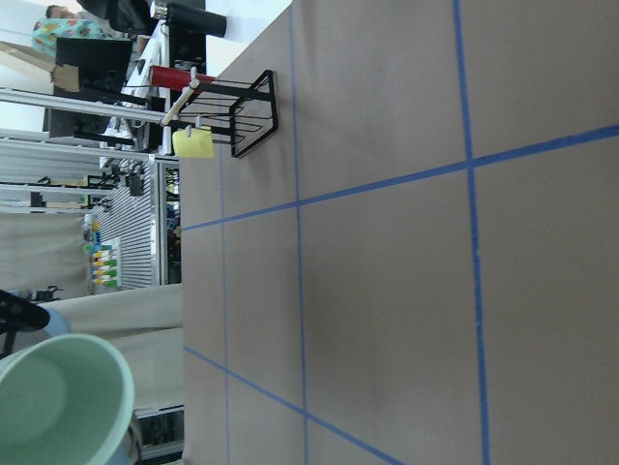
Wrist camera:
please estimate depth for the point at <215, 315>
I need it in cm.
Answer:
126.0 centimetres.
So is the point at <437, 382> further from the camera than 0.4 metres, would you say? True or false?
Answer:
True.
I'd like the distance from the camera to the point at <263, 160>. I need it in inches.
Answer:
39.0 inches.
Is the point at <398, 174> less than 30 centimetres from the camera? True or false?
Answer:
False.
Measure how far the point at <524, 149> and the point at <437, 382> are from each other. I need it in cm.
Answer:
29.9 centimetres.
